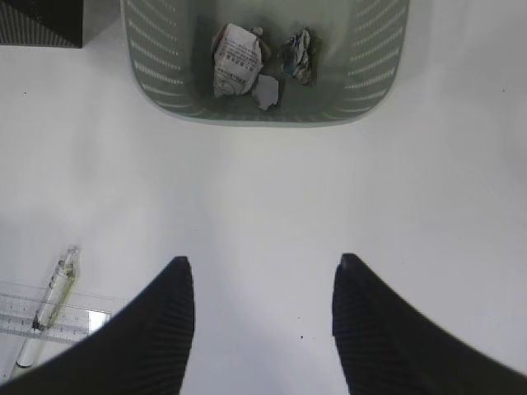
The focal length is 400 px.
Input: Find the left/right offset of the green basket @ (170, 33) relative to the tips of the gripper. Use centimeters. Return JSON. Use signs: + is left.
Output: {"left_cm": 6.0}
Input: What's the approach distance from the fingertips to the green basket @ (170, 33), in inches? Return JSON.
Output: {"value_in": 8.2}
